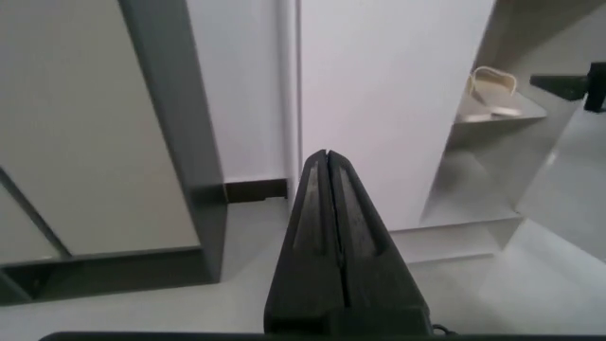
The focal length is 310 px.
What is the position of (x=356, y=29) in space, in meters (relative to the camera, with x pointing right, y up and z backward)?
(0.070, 0.186, -0.394)

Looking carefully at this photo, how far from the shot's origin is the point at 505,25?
68.8cm

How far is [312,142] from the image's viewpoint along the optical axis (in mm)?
496

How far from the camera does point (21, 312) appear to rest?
66.0cm

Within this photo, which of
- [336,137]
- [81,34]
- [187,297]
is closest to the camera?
[81,34]

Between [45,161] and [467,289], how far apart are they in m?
0.860

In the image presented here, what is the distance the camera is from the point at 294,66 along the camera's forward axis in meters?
0.422

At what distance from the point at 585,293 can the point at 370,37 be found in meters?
0.785

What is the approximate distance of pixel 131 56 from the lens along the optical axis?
0.385 meters

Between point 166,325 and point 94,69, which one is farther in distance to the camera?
point 166,325

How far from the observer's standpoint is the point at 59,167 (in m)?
0.468

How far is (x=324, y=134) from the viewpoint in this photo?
19.25 inches

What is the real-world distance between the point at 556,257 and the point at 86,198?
105.1 cm

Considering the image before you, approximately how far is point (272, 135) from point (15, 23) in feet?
1.726

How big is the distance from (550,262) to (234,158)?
0.849 meters

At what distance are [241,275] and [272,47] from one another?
1.715 feet

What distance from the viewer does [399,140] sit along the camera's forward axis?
51.4cm

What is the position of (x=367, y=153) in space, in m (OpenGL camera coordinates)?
(0.111, 0.035, -0.523)

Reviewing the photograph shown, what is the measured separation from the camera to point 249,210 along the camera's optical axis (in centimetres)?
89.8

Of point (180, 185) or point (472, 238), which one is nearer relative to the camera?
point (180, 185)

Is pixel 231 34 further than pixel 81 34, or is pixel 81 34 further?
pixel 231 34

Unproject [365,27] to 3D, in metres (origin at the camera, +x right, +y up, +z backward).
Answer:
(0.082, 0.188, -0.393)

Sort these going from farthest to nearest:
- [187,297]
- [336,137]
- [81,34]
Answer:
[187,297] → [336,137] → [81,34]
